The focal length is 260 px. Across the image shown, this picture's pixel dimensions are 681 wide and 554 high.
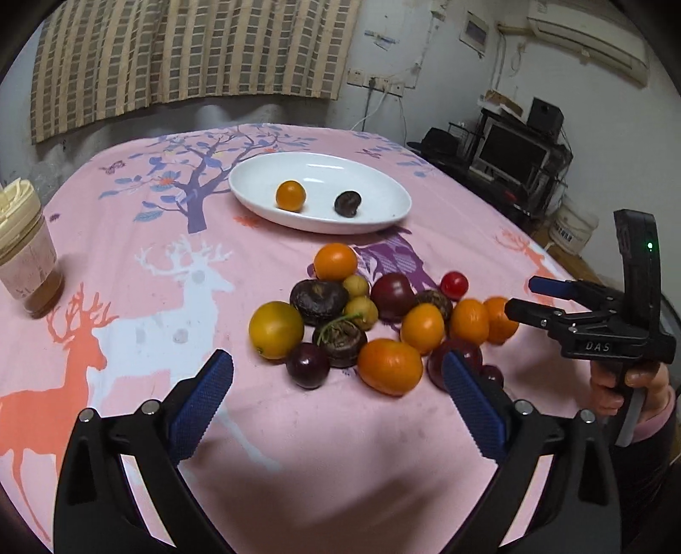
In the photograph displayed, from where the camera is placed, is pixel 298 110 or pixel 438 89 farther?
pixel 438 89

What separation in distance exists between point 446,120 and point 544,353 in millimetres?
1575

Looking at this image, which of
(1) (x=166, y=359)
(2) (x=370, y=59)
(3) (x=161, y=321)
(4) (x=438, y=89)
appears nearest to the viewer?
(1) (x=166, y=359)

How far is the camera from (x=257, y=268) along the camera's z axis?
23.7 centimetres

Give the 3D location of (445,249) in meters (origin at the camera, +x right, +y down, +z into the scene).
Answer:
(0.143, -0.040, 0.323)

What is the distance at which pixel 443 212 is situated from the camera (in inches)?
16.06

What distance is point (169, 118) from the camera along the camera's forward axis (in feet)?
2.501

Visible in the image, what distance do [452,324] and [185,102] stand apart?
1.180m

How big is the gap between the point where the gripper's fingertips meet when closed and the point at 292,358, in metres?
0.035

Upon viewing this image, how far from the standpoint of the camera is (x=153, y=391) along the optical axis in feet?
0.425

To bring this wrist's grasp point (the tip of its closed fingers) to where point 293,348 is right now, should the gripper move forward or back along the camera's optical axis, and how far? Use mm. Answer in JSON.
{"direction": "forward", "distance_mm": 25}

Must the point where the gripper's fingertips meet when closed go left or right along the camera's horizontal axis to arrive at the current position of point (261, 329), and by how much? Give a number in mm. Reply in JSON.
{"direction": "left", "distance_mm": 47}

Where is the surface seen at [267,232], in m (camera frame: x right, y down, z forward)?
(-0.076, -0.052, 0.277)

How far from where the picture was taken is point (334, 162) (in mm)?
434

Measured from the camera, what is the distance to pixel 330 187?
1.300 ft

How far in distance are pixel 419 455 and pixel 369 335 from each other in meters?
0.102

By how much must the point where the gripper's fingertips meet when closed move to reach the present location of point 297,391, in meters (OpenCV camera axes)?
(-0.025, 0.037, 0.027)

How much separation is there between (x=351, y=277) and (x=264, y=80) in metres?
1.064

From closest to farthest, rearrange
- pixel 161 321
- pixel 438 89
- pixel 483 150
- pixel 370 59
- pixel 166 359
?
pixel 166 359 → pixel 161 321 → pixel 370 59 → pixel 438 89 → pixel 483 150

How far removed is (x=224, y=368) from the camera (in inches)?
3.92

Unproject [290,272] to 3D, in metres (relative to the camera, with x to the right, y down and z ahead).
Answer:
(-0.043, -0.007, 0.241)

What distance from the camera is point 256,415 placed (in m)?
0.139

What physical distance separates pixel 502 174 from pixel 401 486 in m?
1.632

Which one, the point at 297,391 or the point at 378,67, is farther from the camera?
the point at 378,67

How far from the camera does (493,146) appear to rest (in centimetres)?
122.9

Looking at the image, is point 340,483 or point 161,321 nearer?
point 340,483

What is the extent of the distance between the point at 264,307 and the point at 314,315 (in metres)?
0.040
